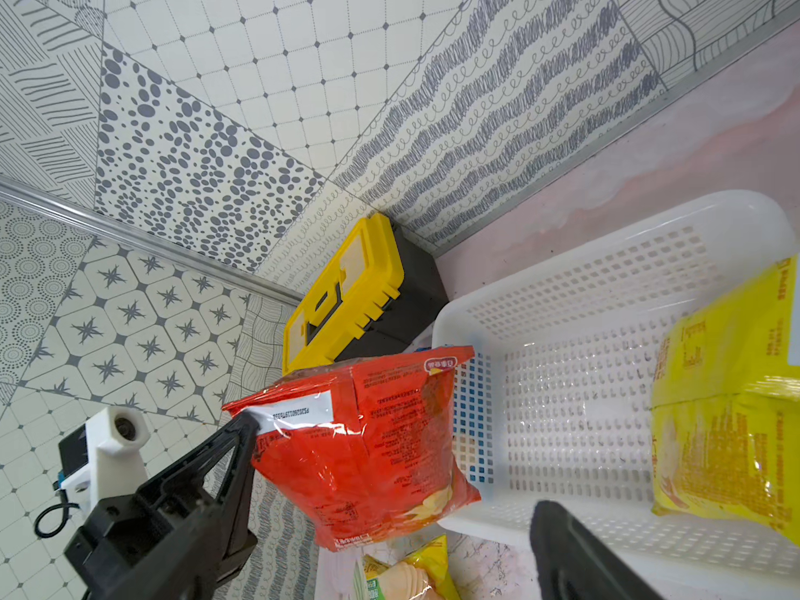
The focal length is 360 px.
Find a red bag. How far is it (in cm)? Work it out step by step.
Position in the image: (353, 446)
Opposite edges: (344, 361), (382, 540)
Size in pixels = √((382 − 344)² + (540 − 361)²) = 183 px
Physical size ≈ 12.7 cm
Depth = focal length × physical size ÷ size in pixels = 360 × 12.7 ÷ 183 = 25.0 cm
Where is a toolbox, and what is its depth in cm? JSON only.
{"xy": [375, 298], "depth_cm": 59.2}
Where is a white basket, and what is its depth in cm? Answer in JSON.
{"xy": [566, 327], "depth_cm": 45.7}
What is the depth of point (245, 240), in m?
0.805
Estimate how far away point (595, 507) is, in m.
0.383
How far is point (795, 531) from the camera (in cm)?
16.6
